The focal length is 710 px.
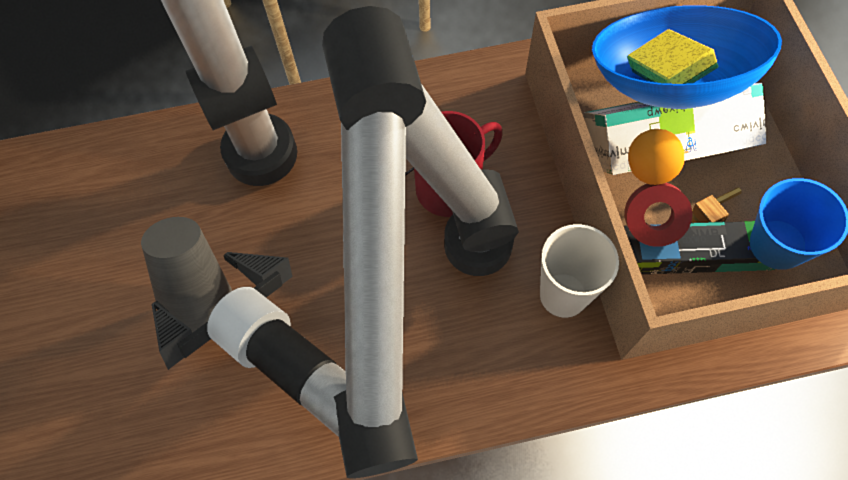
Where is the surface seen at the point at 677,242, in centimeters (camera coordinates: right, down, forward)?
(28.7, 0.3, 80.7)

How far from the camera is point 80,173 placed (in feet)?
2.983

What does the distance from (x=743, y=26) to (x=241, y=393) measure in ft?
2.331

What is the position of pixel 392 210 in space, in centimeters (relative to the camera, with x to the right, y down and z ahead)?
(-2.3, -2.2, 53.1)

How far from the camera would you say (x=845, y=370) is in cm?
146.5

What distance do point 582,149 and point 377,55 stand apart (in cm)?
36.3

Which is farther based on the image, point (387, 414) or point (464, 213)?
point (464, 213)

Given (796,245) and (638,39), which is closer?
(796,245)

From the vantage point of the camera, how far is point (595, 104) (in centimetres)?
93.1

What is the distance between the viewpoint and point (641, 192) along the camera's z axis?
77.4 cm

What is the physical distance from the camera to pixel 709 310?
0.693 metres

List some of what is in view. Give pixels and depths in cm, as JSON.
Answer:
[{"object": "sponge", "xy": [672, 59], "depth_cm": 79.1}, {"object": "block", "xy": [709, 211], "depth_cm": 83.1}]

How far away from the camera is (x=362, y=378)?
0.577m

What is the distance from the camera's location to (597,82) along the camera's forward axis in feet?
3.100

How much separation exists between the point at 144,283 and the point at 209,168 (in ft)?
0.546

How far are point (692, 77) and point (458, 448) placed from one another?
47.6 centimetres

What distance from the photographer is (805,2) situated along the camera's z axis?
185.5 centimetres

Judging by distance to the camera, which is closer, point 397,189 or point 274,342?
point 397,189
